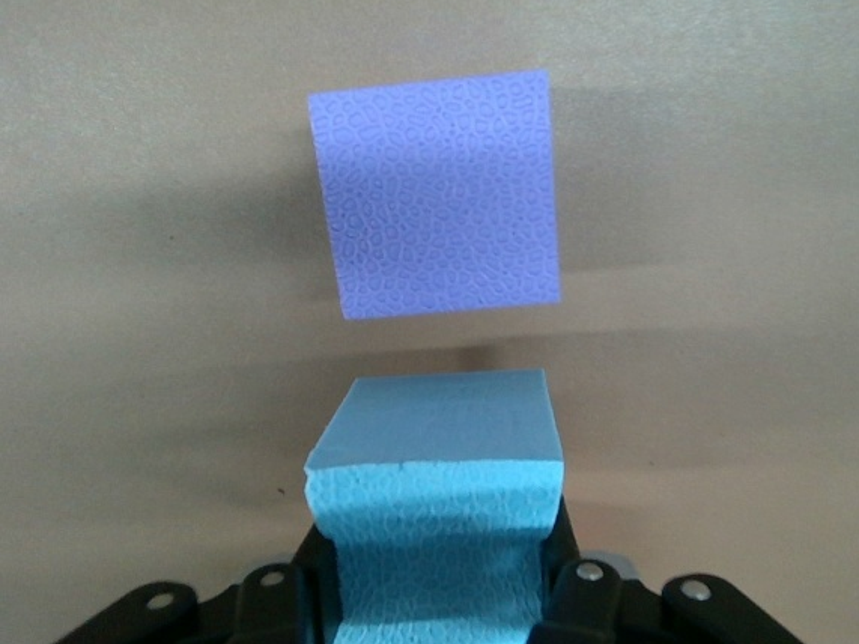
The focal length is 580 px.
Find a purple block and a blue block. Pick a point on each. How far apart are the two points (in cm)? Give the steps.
Purple block: pixel (437, 169), depth ≈ 14.9 cm
Blue block: pixel (437, 471), depth ≈ 12.6 cm
Difference in the image plane ≈ 7.1 cm
Depth difference = 14.9 - 12.6 = 2.3 cm
Distance = √(difference in the image plane² + depth difference²) = √(7.1² + 2.3²) = 7.5 cm
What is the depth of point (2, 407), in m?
0.243
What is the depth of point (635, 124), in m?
0.203
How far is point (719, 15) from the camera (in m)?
0.191
